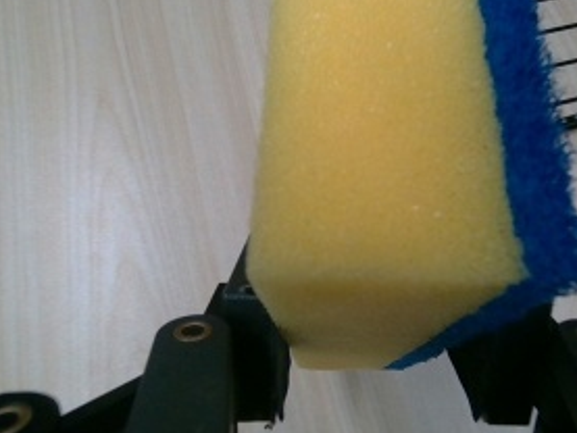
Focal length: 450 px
(1) What's the distance to the point at (503, 346) from the camera position?
[A] 7.0 cm
[B] 10.9 cm
Solution: A
(2) How far off is the point at (34, 352) from whoever took this picture?
[A] 3.3 cm
[B] 5.8 cm
[C] 10.4 cm
[D] 18.5 cm
Solution: D
(3) Kindly provide the distance between the point at (23, 173) and the point at (259, 377).
[A] 9.3 cm
[B] 18.5 cm
Solution: B
(4) Estimate the camera's range to the point at (48, 80).
[A] 43.0 cm
[B] 145.8 cm
[C] 79.2 cm
[D] 23.4 cm
Solution: D
(5) How far off is the point at (215, 342) from whoever took this picture?
[A] 6.9 cm
[B] 11.9 cm
Solution: A
